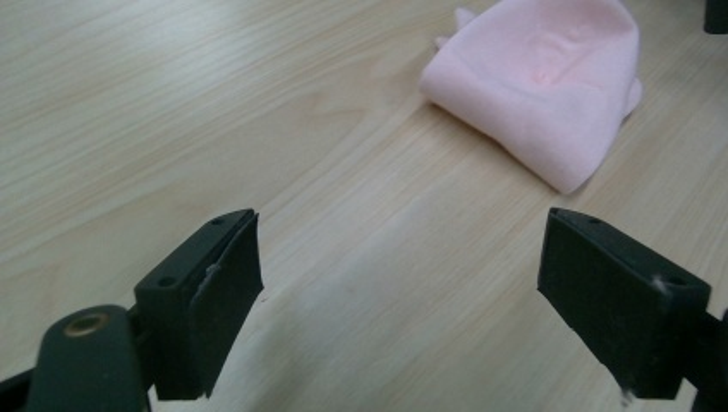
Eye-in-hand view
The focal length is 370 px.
Query: Find the depth of point (256, 323). A rough figure will do.
Result: 129 millimetres.
Query: Camera distance of point (6, 191)? A rough figure will do.
Result: 142 millimetres.
Query: For this image, is the camera closer to point (236, 316) or not, when compared with point (107, 260)? Write 1 for yes and 0 for no.
Result: 1
Query: Measured from the camera, is point (436, 175) farther than point (345, 393)? Write 1 for yes and 0 for no.
Result: 1
Query: Give the depth of point (95, 174) relative to the camera. A rough figure will do.
Result: 149 millimetres.
Query: How far do you reckon point (107, 260) is from point (236, 316)? A rough figure will do.
Result: 83 millimetres.
Query: Calculate the distance from point (256, 323) to point (6, 191). A rough figure will do.
Result: 111 millimetres.
Query: Checking: how far is point (436, 175) from point (345, 393)? A rough figure will do.
Result: 93 millimetres.
